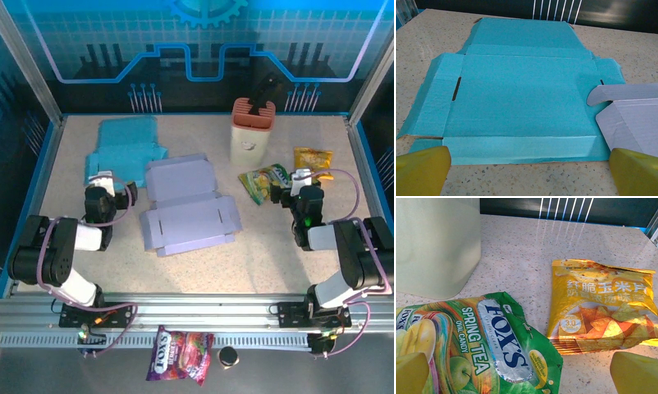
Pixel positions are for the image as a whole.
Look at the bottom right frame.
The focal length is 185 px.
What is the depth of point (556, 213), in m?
0.43
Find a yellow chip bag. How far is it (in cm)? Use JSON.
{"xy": [600, 306], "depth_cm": 20.0}
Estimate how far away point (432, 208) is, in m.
0.15
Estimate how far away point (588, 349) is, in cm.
17.5
